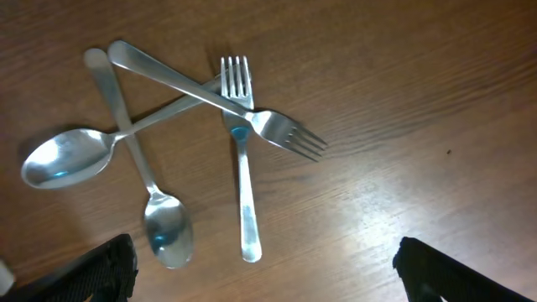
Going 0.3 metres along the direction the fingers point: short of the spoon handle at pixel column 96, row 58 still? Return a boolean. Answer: False
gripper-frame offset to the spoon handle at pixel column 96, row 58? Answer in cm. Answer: Left 13.6 centimetres / up 4.8 centimetres / forward 15.3 centimetres
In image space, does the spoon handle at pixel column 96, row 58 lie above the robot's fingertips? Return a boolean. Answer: True
